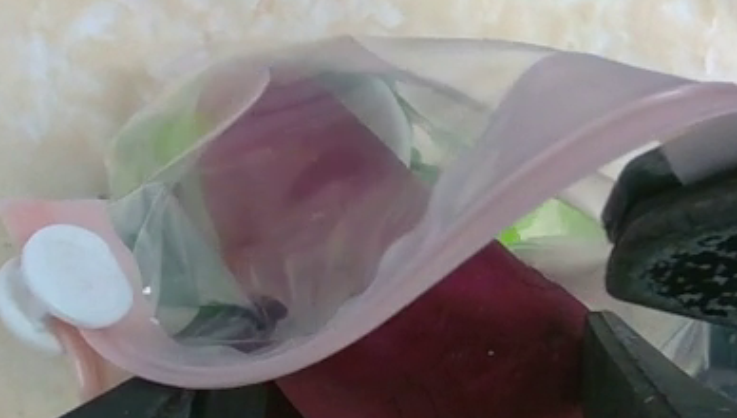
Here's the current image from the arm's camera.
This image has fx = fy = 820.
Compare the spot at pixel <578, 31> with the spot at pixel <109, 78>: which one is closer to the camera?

the spot at pixel <109, 78>

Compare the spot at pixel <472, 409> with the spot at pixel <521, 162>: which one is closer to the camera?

the spot at pixel <521, 162>

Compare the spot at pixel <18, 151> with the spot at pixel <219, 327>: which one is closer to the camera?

the spot at pixel <219, 327>

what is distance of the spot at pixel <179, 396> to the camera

10.2 cm

